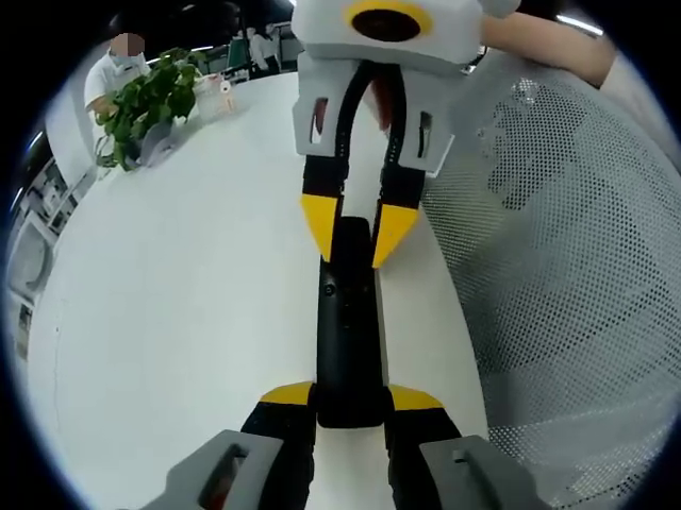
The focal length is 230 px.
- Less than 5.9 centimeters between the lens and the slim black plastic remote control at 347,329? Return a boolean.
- false
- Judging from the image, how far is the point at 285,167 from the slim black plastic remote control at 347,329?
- 22 centimeters
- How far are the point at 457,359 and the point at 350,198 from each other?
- 17 centimeters
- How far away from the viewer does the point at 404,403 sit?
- 8 centimeters
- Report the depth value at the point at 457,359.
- 14 centimeters
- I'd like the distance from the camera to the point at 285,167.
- 25 centimeters
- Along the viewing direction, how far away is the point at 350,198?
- 22 centimeters
